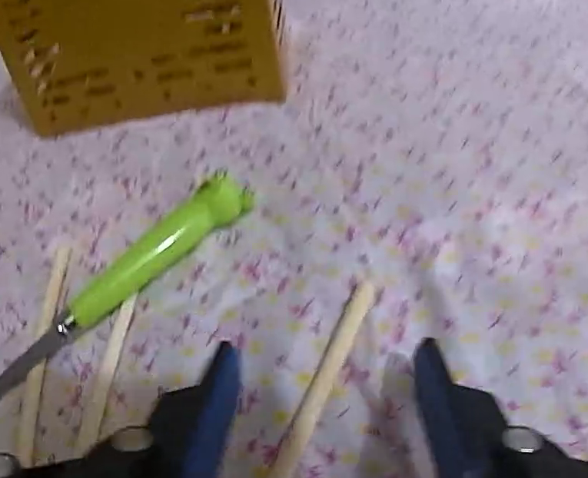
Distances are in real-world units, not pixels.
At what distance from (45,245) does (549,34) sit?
0.307 m

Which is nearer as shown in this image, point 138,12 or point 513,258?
point 513,258

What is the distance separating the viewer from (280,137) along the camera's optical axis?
21.2 centimetres

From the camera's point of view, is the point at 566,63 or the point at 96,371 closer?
the point at 96,371

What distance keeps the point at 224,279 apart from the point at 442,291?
0.074 m

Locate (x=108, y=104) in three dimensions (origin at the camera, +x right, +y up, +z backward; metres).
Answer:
(-0.101, 0.071, -0.235)

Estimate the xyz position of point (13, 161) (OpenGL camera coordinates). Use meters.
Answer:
(-0.162, 0.043, -0.236)

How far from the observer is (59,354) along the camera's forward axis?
15.2 cm

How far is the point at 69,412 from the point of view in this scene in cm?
13.6

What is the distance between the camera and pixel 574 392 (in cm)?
11.6

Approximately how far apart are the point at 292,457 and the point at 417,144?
0.448 ft

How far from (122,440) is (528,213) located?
0.503 ft

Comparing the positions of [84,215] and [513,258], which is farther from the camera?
[84,215]

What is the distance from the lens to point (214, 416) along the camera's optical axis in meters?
0.094

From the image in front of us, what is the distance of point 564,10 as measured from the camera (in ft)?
0.901

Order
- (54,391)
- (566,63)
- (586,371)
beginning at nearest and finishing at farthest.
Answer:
(586,371)
(54,391)
(566,63)

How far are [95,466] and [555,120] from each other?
0.730 ft

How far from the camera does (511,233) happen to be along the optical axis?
0.158 metres

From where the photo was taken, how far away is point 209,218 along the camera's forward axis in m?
0.172

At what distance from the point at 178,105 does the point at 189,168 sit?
5.0 cm

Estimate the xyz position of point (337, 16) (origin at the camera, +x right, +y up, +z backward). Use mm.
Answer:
(28, 148, -291)

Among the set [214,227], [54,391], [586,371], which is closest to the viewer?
[586,371]

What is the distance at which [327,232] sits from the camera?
17.0 centimetres
